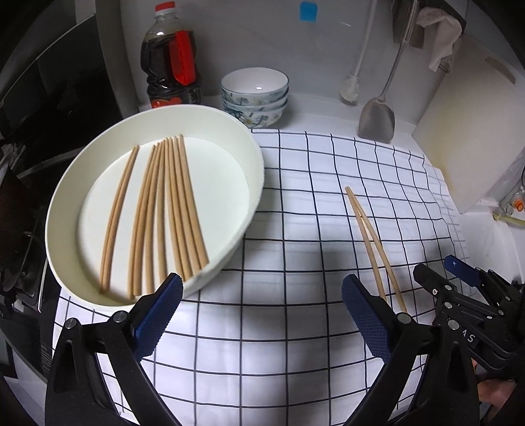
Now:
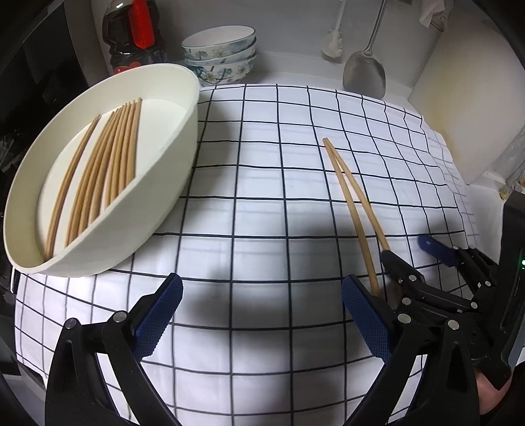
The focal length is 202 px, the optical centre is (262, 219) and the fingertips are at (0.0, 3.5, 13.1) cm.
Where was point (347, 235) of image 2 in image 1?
[365, 267]
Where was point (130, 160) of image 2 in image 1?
[189, 196]
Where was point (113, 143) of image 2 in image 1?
[165, 176]
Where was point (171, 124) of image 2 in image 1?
[220, 167]
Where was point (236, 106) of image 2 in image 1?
[273, 154]
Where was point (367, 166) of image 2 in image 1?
[379, 209]
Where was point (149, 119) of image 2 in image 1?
[195, 158]
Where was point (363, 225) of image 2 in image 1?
[376, 259]
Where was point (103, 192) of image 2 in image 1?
[166, 226]
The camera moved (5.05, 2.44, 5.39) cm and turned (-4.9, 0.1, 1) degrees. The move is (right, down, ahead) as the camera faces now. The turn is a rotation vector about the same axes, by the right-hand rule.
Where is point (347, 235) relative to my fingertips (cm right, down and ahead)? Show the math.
Match in image 1: (365, 267)
Lens distortion: too large to triangulate
Depth by eye ≈ 18.0 cm
Right of the camera ≈ 8.1 cm
Down from the camera ≈ 1.5 cm
From the fingertips = (right, down, depth) − fingertips = (8.1, 1.5, 18.0) − (0.0, 3.5, 13.1) = (8.1, -2.0, 4.9) cm
Between the fingers? no
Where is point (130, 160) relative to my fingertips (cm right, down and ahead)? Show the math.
Match in image 1: (189, 196)
Lens distortion: too large to triangulate
Depth by eye ≈ 16.8 cm
Right of the camera ≈ -13.5 cm
Down from the camera ≈ -6.0 cm
From the fingertips = (right, down, depth) − fingertips = (-13.5, -6.0, 16.8) − (0.0, 3.5, 13.1) = (-13.5, -9.5, 3.7) cm
Between the fingers? no
